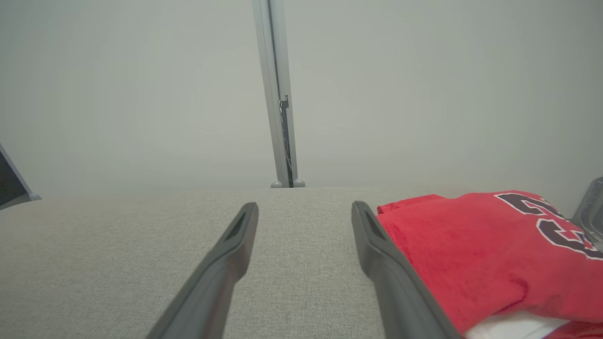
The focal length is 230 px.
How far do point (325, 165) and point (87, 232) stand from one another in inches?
23.25

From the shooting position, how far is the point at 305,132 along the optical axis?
706mm

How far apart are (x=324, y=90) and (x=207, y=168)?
45.1cm

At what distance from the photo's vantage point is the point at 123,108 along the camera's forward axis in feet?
2.33

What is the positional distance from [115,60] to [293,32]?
523 mm

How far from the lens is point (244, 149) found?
73.7 cm

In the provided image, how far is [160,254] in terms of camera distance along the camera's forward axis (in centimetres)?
30.8

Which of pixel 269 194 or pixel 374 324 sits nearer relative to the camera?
pixel 374 324

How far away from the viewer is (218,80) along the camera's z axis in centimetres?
65.9

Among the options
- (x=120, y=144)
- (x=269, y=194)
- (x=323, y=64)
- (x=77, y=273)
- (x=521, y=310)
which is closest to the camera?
(x=521, y=310)

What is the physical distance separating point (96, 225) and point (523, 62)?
3.358 ft

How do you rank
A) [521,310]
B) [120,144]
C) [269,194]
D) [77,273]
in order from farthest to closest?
[120,144]
[269,194]
[77,273]
[521,310]

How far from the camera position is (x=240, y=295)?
24.0 cm

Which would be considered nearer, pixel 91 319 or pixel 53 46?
pixel 91 319

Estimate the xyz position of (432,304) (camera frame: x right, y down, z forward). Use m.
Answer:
(0.035, 0.032, 0.061)

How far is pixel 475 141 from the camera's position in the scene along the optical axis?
66.5 cm

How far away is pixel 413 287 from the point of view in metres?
0.07

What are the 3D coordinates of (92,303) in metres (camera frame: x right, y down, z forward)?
(-0.235, 0.132, 0.248)

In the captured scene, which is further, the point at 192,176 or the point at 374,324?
the point at 192,176

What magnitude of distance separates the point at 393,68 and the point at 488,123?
0.32 meters

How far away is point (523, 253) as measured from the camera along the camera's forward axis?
0.18 m

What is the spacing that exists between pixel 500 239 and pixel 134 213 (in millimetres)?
542

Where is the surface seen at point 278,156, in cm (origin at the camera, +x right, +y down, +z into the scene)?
(-7.5, -9.6, 74.2)
